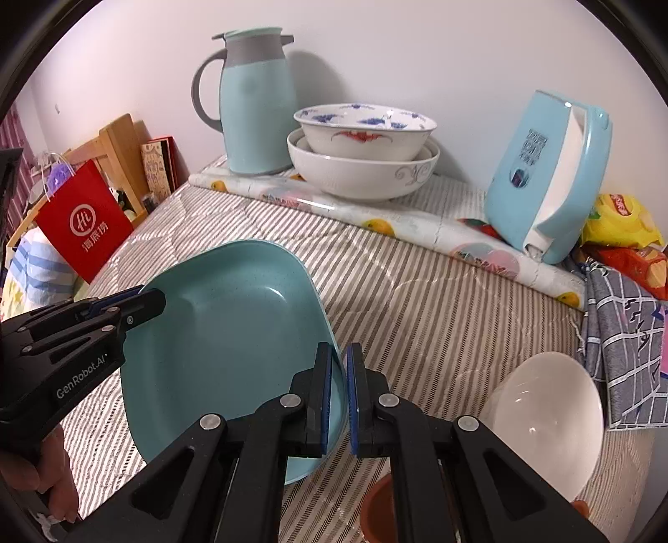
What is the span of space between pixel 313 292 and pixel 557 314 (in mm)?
285

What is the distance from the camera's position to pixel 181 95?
1.347ft

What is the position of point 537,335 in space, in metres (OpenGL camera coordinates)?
(0.209, -0.053, -0.208)

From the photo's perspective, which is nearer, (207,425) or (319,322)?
(207,425)

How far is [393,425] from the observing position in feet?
0.230

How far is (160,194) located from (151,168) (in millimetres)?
93

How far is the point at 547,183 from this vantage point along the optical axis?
0.188 m

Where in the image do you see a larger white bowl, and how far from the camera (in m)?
(363, 174), 0.242 m

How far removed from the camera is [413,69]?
0.875 ft

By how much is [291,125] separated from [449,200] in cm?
26.2

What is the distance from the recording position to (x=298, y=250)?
0.906 feet

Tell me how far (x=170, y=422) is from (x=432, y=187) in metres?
0.415

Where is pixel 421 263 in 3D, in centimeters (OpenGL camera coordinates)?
(8.8, 2.3, -26.4)

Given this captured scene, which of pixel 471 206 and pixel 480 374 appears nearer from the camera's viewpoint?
pixel 480 374

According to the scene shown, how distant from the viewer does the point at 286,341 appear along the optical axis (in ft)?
0.475

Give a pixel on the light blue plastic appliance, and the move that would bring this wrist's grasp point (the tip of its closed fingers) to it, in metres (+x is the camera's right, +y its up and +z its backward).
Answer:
(542, 174), offset (0.215, 0.153, -0.061)

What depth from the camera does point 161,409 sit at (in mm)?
126

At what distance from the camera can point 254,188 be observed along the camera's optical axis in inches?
12.49

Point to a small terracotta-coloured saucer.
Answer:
[377, 508]

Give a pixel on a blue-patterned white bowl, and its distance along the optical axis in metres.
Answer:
[366, 132], 0.219 metres

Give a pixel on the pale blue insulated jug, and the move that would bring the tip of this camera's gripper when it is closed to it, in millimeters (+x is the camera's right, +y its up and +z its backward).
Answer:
[254,104], offset (-120, 290, -152)

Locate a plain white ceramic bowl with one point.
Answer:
[547, 422]

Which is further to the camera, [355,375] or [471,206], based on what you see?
[471,206]
